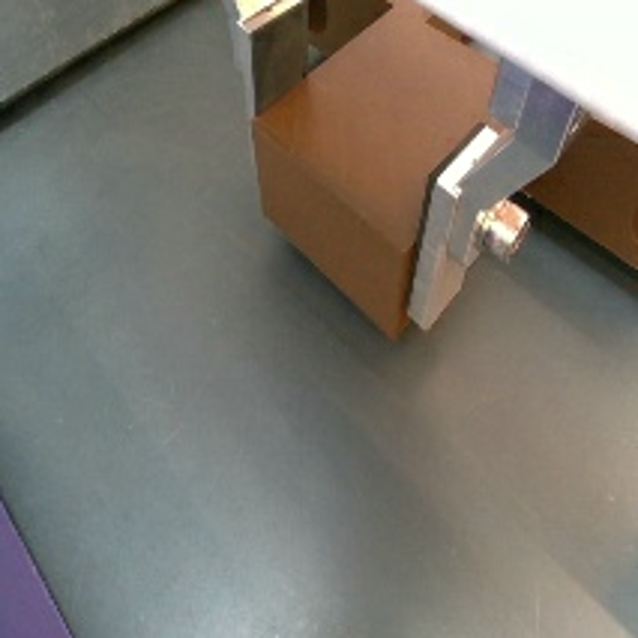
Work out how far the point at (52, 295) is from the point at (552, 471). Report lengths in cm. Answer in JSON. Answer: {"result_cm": 16.6}
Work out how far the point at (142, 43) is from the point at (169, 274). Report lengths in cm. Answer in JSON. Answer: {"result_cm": 12.3}
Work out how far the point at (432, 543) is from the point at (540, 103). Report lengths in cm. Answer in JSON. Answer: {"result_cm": 8.3}
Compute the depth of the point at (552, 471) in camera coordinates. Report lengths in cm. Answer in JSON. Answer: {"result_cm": 13.0}
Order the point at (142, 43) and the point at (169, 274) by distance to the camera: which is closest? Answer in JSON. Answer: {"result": "point at (169, 274)"}
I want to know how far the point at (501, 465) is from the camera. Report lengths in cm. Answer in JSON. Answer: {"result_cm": 13.1}
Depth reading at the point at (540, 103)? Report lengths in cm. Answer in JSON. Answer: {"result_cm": 9.2}
